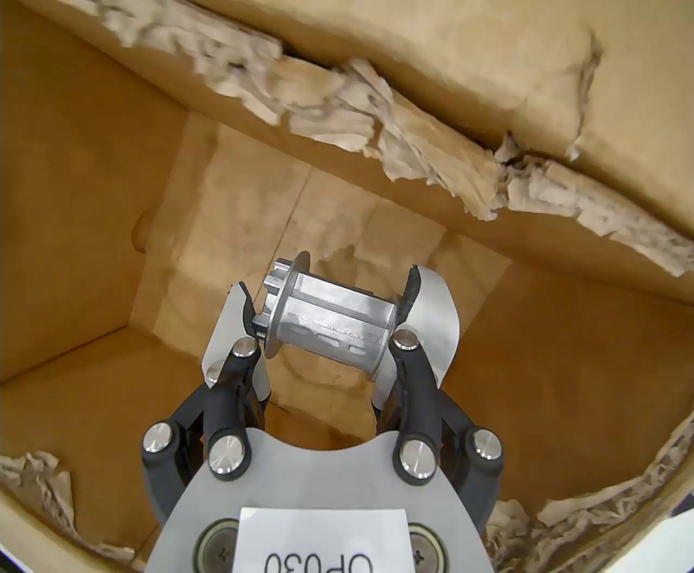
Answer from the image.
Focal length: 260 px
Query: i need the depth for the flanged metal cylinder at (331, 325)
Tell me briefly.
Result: Estimated at 100 millimeters.
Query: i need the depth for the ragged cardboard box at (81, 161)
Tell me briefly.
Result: Estimated at 145 millimeters.
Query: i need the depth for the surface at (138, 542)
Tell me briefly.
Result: Estimated at 123 millimeters.
